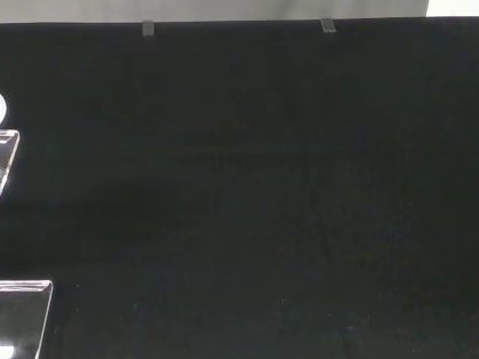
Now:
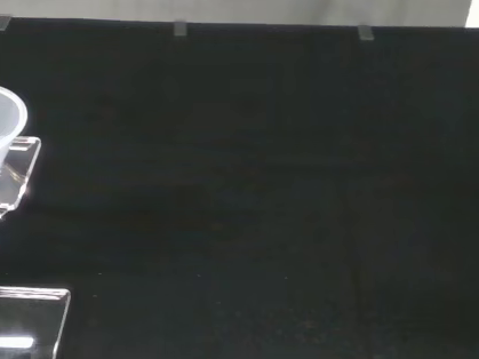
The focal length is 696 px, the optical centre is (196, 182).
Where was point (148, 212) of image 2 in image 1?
[125, 204]
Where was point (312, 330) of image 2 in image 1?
[288, 307]
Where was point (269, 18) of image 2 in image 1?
[235, 17]
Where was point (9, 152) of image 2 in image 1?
out of view
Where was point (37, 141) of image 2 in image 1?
[16, 133]
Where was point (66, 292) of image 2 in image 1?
[49, 282]
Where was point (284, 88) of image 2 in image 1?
[252, 82]
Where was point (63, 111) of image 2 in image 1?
[38, 112]
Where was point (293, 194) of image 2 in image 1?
[264, 182]
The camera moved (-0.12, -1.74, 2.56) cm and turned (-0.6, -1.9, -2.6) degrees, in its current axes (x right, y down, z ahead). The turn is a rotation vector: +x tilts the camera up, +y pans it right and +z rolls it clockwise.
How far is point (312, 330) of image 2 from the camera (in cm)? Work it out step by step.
Match in image 1: (288, 307)
Lens distortion: small
Without the rotation = (288, 307) rotated by (0.6, 1.9, 2.6) degrees = (306, 305)
Shift in y = 305 - 330 = -25 px
Pixels from centre = 305 - 182 = 123 px
Depth = (focal length × move down - pixels from centre × move ahead) / shift = (696 × (-1.74) - 123 × 2.56) / (-25) = (-1211.04 - 314.88) / (-25) = -1525.92 / (-25) = 61.0 cm
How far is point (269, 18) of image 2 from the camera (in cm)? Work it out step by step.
Match in image 1: (235, 17)
Lens distortion: small
Without the rotation = (235, 17) rotated by (0.6, 1.9, 2.6) degrees = (266, 11)
Shift in y = 11 - 18 = -7 px, too small to triangulate
Depth by eye ≈ 120.5 cm
